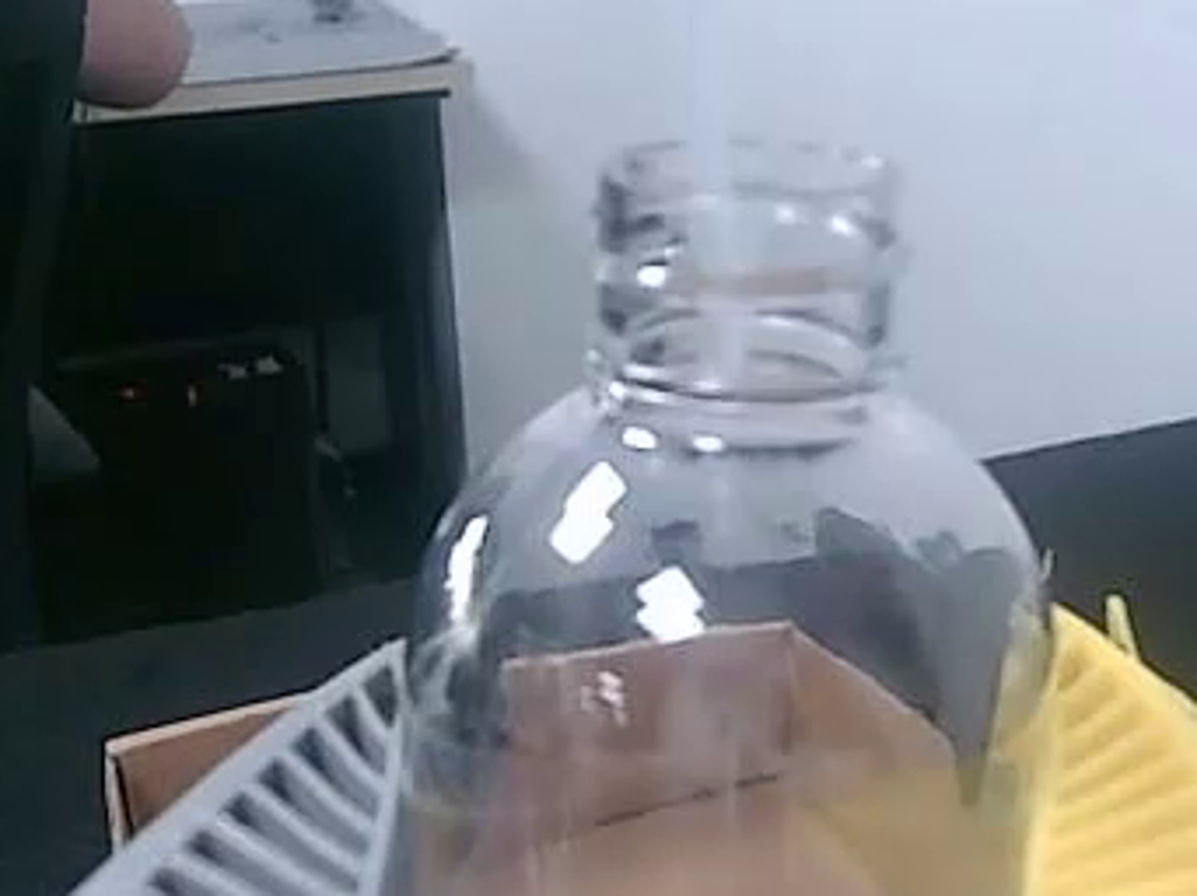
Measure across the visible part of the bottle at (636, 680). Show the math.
Real size ≈ 4.1 cm
Opposite edges: (411, 680), (1048, 680)
Size in the image = 1048 - 411 = 637 px
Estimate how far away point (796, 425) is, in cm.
9.8
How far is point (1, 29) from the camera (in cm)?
70.7
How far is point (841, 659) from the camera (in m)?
0.09
